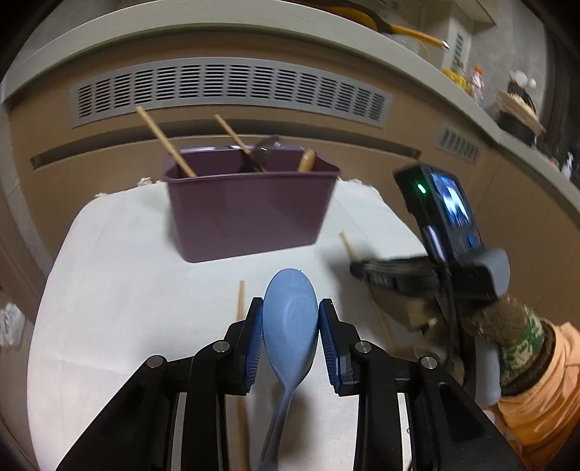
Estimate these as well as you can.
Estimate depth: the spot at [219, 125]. 31.3 cm
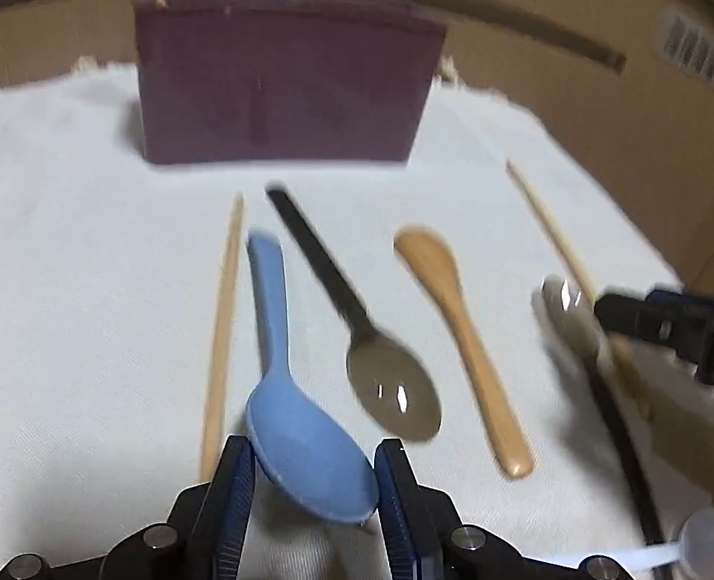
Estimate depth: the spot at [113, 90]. 33.3 cm
